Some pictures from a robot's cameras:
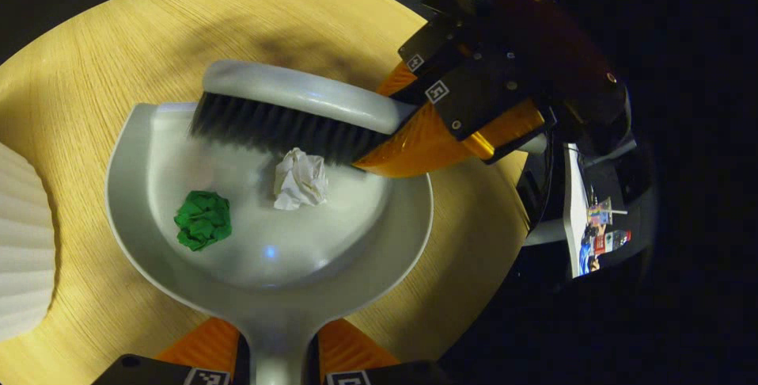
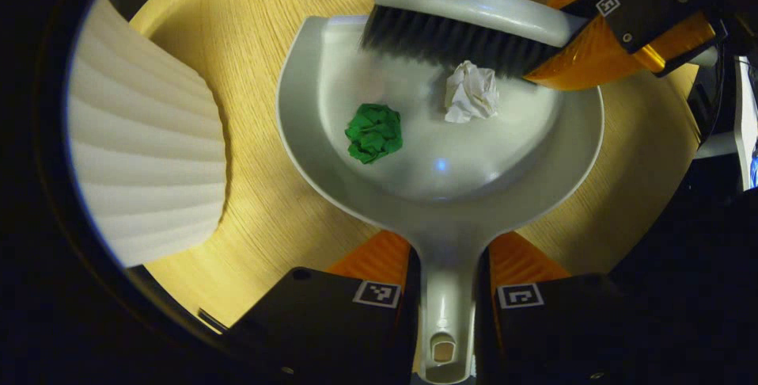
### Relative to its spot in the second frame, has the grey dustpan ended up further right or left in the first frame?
left

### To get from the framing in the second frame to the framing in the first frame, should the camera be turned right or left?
right

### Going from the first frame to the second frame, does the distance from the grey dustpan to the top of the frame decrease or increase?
decrease

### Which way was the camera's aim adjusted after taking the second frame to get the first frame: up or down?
up

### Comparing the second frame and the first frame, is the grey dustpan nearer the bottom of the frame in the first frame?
yes

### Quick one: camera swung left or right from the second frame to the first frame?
right

